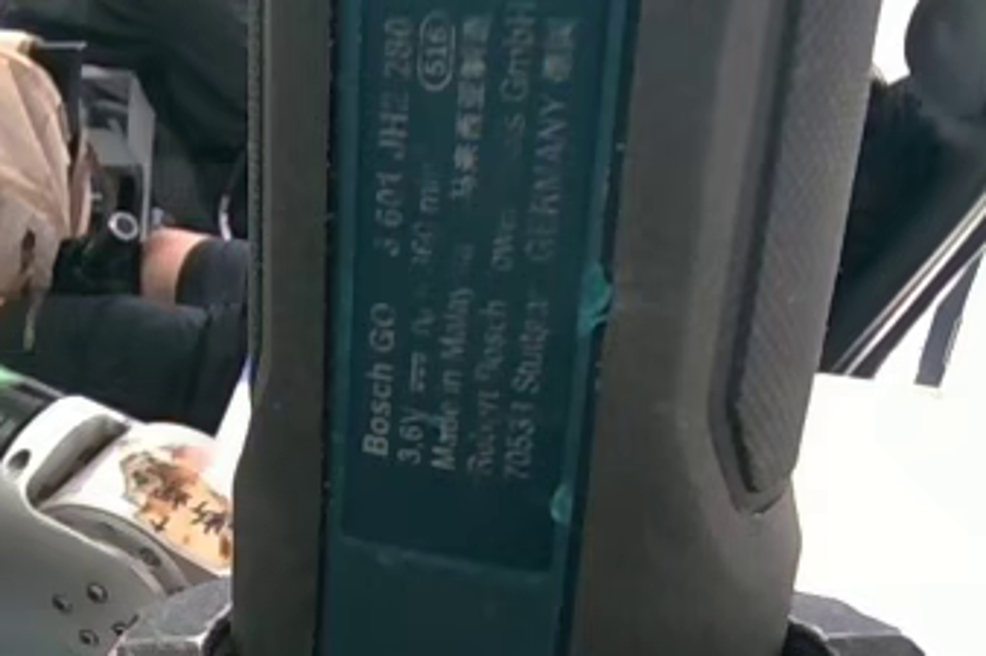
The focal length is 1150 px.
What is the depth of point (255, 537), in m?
0.07
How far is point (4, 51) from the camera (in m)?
1.23
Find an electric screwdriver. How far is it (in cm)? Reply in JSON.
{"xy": [567, 21], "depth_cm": 5.8}
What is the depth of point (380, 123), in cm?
6.1
